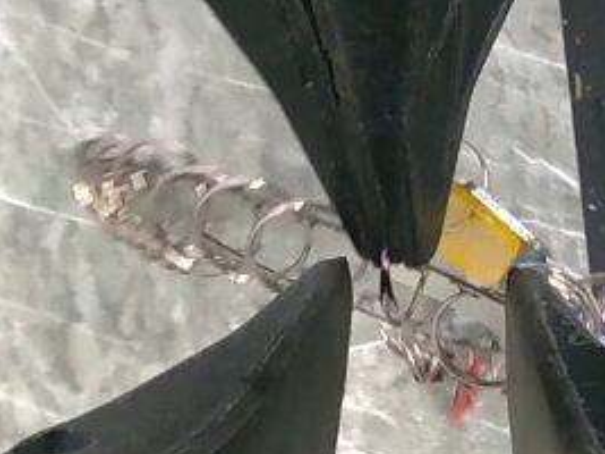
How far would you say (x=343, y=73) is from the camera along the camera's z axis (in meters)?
0.113

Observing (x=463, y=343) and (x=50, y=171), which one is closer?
(x=463, y=343)

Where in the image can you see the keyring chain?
[193, 212]

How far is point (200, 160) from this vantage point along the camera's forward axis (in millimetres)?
385

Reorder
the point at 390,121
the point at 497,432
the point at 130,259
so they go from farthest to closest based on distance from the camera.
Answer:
1. the point at 130,259
2. the point at 497,432
3. the point at 390,121

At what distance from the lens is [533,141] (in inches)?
14.50

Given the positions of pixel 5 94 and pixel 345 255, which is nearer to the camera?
pixel 345 255

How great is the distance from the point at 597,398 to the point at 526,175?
0.289 metres

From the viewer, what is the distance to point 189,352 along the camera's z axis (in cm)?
37.2

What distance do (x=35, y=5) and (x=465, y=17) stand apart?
1.022 feet

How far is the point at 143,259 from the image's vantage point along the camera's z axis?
0.381 m

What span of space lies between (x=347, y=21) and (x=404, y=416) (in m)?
0.273

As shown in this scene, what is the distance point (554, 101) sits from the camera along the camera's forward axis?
370 millimetres

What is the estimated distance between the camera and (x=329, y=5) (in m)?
0.104

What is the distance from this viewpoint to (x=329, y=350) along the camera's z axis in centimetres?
13.2

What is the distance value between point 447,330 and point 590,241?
7.1 centimetres

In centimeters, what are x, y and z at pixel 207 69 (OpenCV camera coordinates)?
(-4.0, -6.8, 39.2)

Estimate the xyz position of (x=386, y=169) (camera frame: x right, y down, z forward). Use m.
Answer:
(0.012, -0.008, 0.127)
